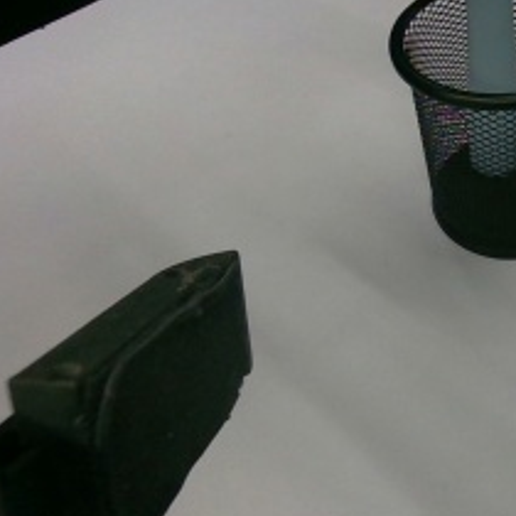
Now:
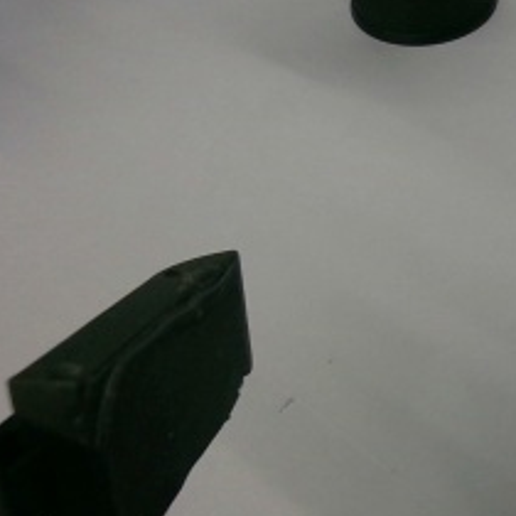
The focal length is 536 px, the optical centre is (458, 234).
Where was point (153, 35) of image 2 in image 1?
[229, 213]
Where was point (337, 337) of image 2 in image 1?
out of view
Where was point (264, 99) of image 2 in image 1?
[337, 315]
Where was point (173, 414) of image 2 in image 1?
on the gripper
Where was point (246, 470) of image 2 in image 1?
out of view
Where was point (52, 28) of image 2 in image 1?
[133, 195]
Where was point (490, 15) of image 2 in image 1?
out of view
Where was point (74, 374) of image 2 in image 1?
on the gripper
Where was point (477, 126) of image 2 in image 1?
out of view
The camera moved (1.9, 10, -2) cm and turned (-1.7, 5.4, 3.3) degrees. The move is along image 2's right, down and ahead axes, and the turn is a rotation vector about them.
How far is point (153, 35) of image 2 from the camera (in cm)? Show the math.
Same point in image 1: (229, 213)
Lens distortion: small
Without the rotation = (229, 213) rotated by (1.7, -5.4, -3.3) degrees = (165, 211)
Parallax in y = 211 - 35 = 176 px
Pixels from centre = 211 - 234 = -23 px
Depth = (focal length * move down - pixels from centre * move ahead) / parallax = (536 * 10 - (-23) * (-2)) / 176 = (5360 - 46) / 176 = 5314 / 176 = 30.2 cm
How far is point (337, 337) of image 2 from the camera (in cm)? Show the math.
Same point in image 1: out of view, so can't triangulate
Depth by eye ≈ 18.7 cm
